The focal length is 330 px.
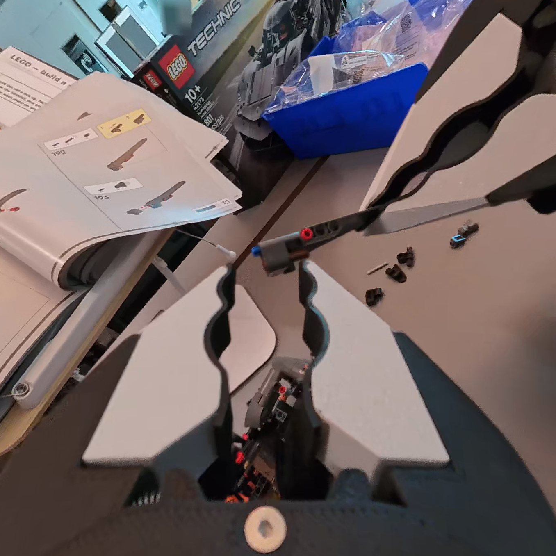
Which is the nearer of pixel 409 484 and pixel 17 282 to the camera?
pixel 409 484

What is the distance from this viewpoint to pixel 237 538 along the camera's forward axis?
0.046 meters

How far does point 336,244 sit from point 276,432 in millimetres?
245

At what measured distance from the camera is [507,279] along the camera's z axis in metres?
0.280

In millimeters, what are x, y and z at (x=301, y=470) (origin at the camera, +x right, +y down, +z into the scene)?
(17, 142, 235)

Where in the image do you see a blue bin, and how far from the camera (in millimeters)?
[343, 119], 484 millimeters

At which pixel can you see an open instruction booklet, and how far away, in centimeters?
(66, 183), 31.6 centimeters

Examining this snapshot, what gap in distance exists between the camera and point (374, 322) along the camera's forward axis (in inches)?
3.84

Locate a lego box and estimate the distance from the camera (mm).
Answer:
(236, 55), 530 mm

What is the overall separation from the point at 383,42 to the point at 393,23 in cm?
2.3

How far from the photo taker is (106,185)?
333mm

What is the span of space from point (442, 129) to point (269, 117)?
448mm

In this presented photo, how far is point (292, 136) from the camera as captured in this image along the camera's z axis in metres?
0.572

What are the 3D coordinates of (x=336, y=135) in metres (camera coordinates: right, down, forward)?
(0.087, -0.213, 0.520)

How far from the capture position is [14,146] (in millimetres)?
343

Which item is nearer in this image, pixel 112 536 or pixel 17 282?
pixel 112 536

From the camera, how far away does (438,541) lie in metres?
0.046

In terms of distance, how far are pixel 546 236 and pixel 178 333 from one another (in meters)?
0.320

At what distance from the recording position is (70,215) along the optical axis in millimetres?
276
